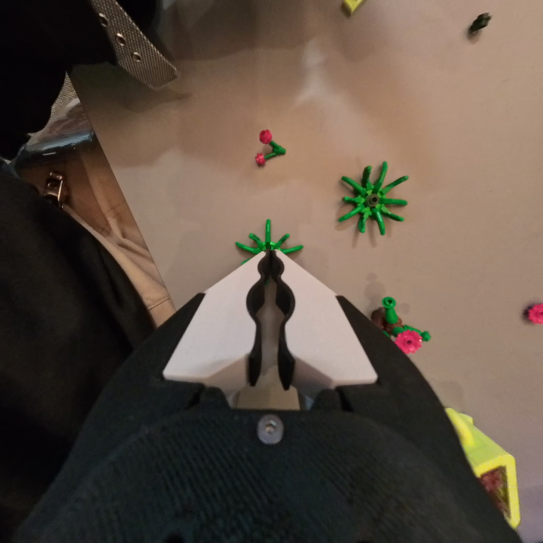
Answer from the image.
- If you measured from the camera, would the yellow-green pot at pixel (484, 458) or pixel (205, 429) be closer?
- pixel (205, 429)
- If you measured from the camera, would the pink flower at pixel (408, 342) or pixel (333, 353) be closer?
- pixel (333, 353)
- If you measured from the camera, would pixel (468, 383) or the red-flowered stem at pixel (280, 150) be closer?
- the red-flowered stem at pixel (280, 150)
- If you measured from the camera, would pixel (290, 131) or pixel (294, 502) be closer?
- pixel (294, 502)
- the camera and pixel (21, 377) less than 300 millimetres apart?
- Yes.
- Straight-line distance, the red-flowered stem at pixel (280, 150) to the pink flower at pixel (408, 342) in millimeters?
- I get 141 millimetres.
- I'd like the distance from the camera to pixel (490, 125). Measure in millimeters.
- It's 139 millimetres away.
